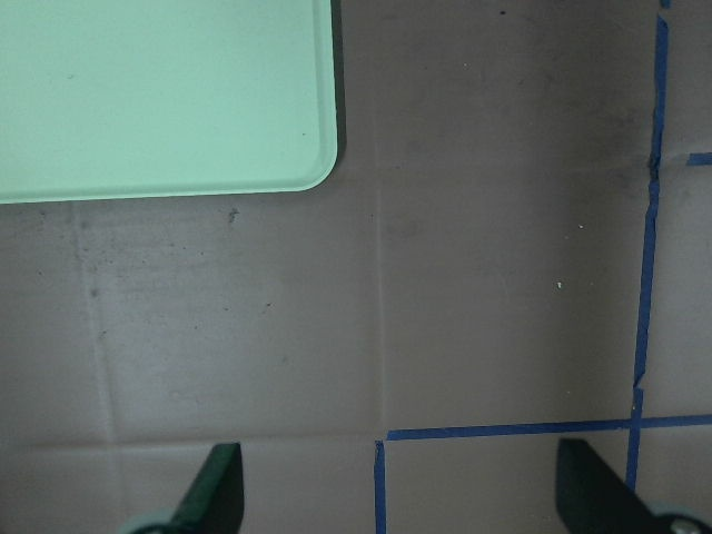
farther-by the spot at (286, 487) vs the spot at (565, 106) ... 6 cm
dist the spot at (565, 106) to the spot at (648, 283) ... 17 cm
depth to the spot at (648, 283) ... 46 cm
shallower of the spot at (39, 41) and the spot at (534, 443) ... the spot at (39, 41)
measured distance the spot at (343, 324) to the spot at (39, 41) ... 33 cm
